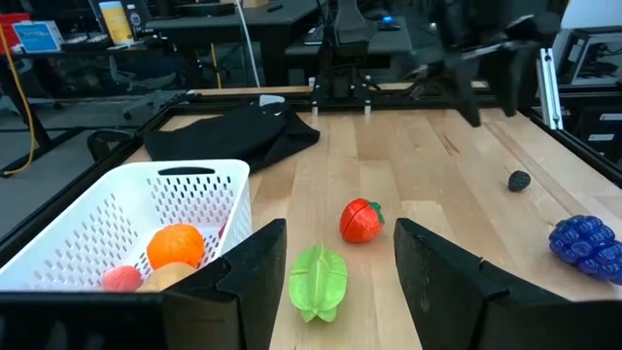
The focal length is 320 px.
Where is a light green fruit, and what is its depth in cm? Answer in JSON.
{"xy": [318, 275], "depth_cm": 25.5}
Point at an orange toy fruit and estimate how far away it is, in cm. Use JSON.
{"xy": [176, 246], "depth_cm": 29.3}
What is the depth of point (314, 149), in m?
0.523
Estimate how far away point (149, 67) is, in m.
2.872
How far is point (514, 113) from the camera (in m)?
0.369
